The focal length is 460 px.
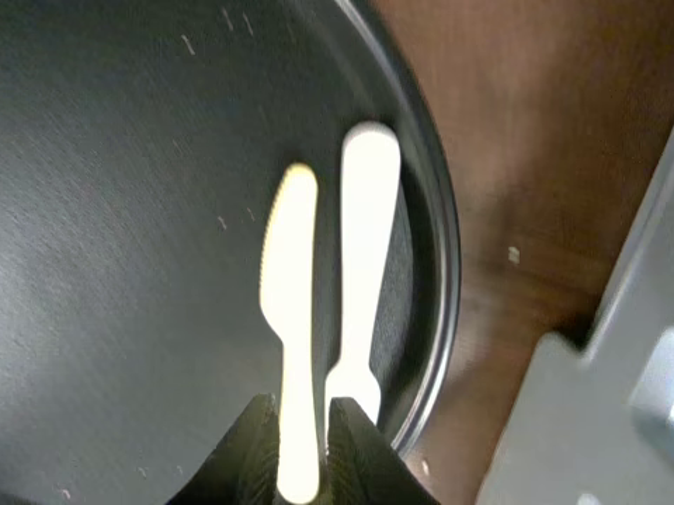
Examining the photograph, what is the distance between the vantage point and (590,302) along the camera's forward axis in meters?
0.210

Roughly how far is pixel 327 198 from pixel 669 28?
139 millimetres

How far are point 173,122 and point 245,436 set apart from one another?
14.8cm

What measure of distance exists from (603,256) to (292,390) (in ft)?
0.492

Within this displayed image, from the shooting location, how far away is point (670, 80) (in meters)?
0.180

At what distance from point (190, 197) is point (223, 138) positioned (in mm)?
30

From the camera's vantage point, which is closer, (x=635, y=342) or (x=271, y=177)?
(x=635, y=342)

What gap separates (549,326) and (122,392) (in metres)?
0.211

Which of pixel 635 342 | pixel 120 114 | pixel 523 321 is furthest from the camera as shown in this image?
pixel 523 321

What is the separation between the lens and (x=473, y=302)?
210mm

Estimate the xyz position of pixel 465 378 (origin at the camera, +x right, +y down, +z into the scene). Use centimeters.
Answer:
(6.1, 6.0, 22.4)

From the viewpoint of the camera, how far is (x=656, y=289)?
0.152m

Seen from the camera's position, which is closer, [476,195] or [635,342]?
[635,342]

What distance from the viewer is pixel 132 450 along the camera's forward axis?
23.9 centimetres

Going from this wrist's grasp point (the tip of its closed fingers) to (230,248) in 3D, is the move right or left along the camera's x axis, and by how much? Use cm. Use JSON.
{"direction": "left", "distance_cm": 4.0}

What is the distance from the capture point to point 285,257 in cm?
19.6

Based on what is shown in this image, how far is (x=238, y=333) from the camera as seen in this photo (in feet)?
0.703

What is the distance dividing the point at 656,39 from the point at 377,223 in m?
0.121

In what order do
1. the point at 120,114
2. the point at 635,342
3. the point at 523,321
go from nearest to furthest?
the point at 635,342 → the point at 120,114 → the point at 523,321

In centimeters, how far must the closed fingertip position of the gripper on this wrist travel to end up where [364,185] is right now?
10.7

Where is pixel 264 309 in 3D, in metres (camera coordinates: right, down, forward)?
(-0.033, 0.026, 0.208)

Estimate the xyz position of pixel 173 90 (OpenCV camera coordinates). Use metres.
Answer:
(-0.066, -0.065, 0.178)

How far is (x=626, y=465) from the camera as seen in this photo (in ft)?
0.487

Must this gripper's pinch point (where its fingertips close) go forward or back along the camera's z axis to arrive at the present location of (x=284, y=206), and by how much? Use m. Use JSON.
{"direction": "forward", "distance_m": 0.094}

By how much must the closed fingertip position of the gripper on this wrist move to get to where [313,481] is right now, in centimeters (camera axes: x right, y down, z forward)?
(-0.4, 7.6, 12.5)

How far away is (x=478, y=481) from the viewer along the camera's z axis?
24.5cm

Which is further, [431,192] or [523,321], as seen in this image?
[523,321]
